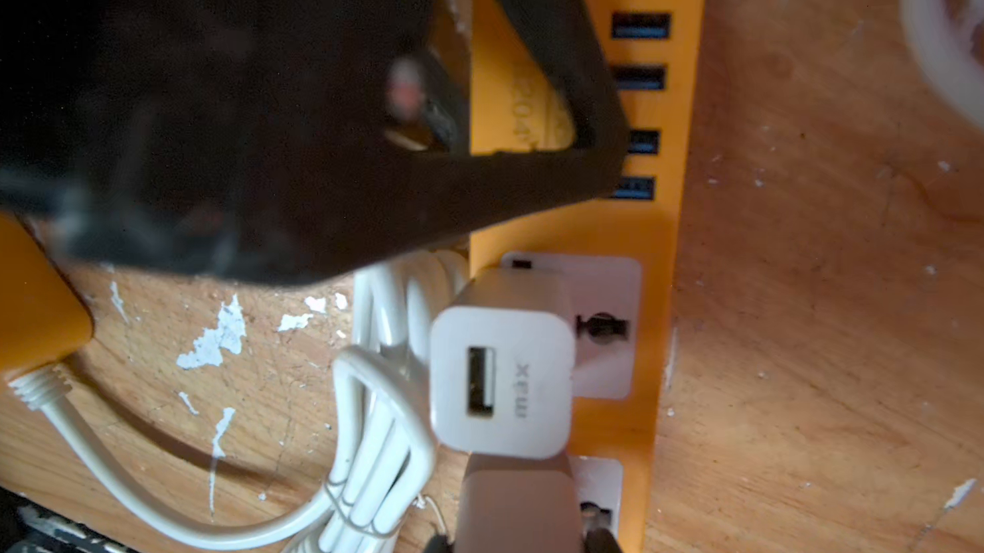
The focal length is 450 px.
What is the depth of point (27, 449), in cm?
18.7
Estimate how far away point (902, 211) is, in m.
0.13
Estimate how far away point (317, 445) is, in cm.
16.9
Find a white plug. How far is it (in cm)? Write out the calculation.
Pixel: (500, 382)
Edges: (430, 362), (574, 364)
Size in pixels = √((574 - 430)² + (364 - 362)²) = 144 px
True size ≈ 2.7 cm
Distance = focal length · true size / size in pixels = 450 · 2.7 / 144 = 8.4 cm
